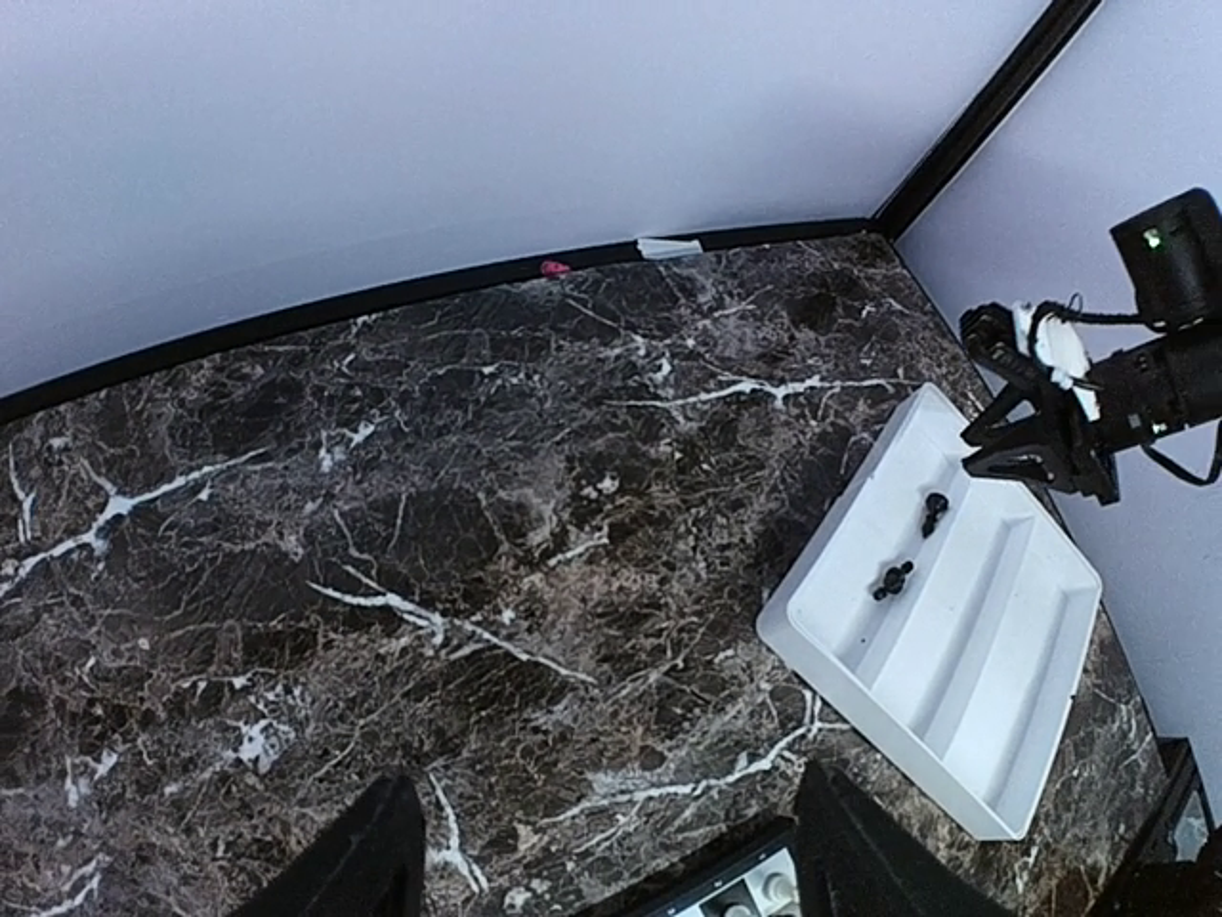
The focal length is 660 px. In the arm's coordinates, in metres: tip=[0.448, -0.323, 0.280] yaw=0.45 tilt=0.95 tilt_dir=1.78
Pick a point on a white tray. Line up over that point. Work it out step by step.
White tray: pixel (951, 673)
Spot straight below the gripper: (452, 790)
Offset right in the image ≈ 0.361 m
Offset up in the image ≈ 0.064 m
Image right, in the arm's axes = (cos(yaw), sin(yaw)) = (cos(0.45), sin(0.45)) = (0.900, 0.435)
Image up, in the arm's axes = (-sin(yaw), cos(yaw)) = (-0.435, 0.900)
Move = offset right × image right + offset up × image up = 0.361 × (0.900, 0.435) + 0.064 × (-0.435, 0.900) = (0.297, 0.215) m
Target = tip + move = (0.448, -0.323) + (0.297, 0.215) = (0.745, -0.108) m
Distance to move = √(0.297² + 0.215²) = 0.367 m
Lined up already (within 0.02 m)? 0.367 ≥ 0.02, so no
